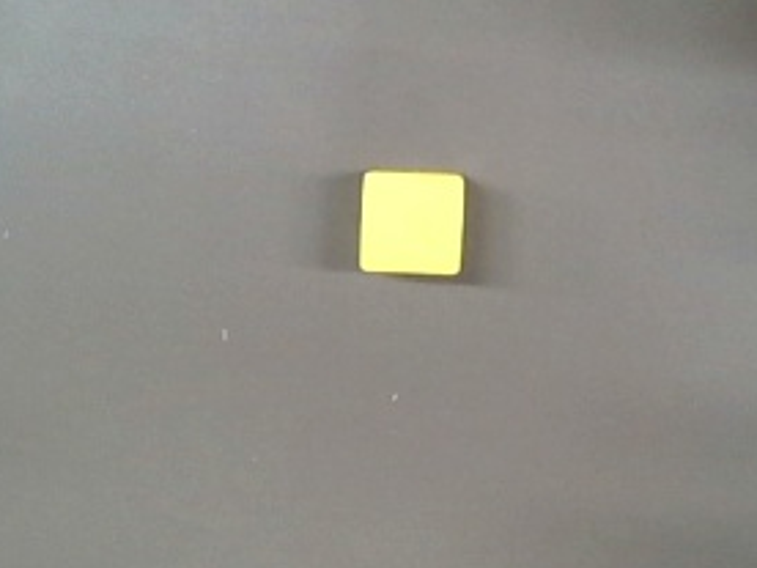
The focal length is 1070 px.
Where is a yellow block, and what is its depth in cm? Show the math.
Position in the image: (410, 218)
Edges: (410, 272), (414, 170)
Size in pixels = √((414 - 410)² + (272 - 170)²) = 102 px
Physical size ≈ 5.0 cm
Depth = focal length × physical size / size in pixels = 1070 × 5.0 / 102 = 52.5 cm
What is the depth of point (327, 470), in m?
0.587
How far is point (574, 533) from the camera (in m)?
0.589
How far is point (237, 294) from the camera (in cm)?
57.8
